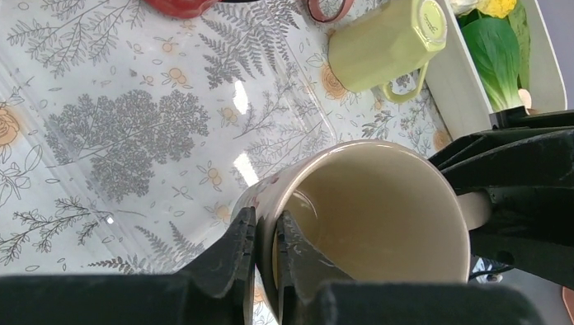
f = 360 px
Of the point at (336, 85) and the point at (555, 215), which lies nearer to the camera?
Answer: The point at (555, 215)
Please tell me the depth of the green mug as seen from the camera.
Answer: Approximately 0.372 meters
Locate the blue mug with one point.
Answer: I don't see the blue mug anywhere in the frame.
